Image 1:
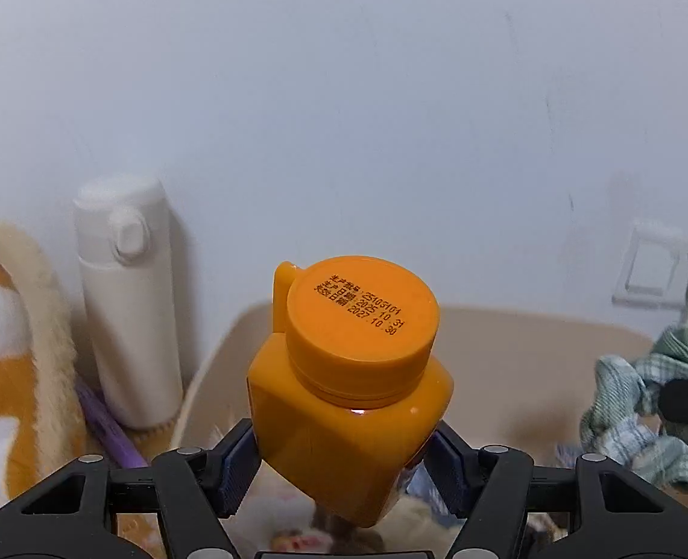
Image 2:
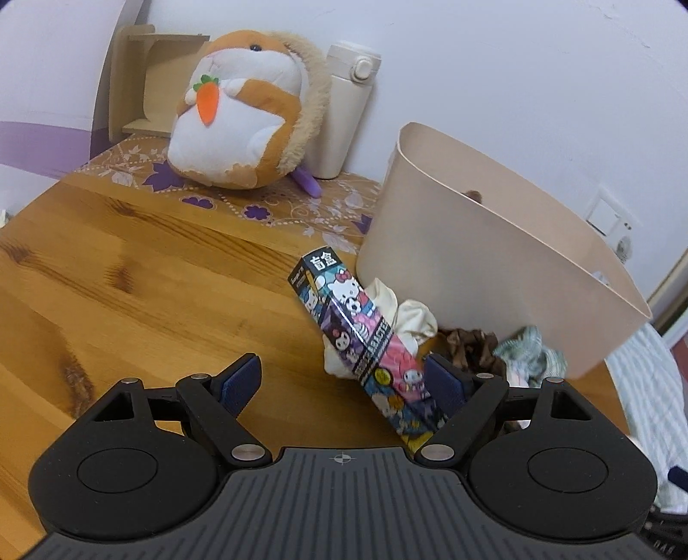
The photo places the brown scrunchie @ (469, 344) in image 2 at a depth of 203 millimeters.
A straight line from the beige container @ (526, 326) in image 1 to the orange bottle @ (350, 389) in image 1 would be 222 millimeters long.
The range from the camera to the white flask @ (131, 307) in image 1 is 263 millimeters.
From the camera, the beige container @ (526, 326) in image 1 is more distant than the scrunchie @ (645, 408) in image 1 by 121 millimeters.
